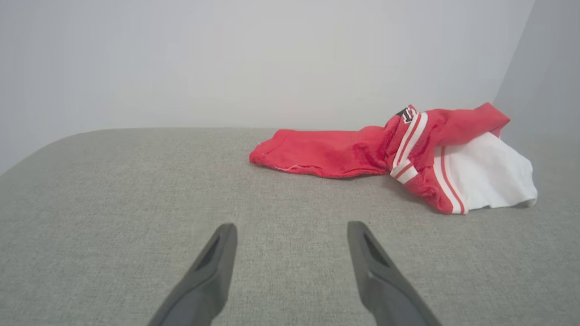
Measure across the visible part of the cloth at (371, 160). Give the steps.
Real span ≈ 29.9 cm
Edge pixels: (252, 163), (524, 157)
Apparent span = √((524 - 252)² + (163 - 157)²) = 272 px
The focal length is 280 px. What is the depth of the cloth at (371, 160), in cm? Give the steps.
Depth = focal length · real span / apparent span = 280 · 29.9 / 272 = 30.8 cm
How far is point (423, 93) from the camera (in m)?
0.656
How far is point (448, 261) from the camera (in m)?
0.230
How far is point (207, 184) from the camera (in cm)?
30.5
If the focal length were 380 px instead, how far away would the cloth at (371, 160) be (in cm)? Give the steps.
Depth = focal length · real span / apparent span = 380 · 29.9 / 272 = 41.8 cm
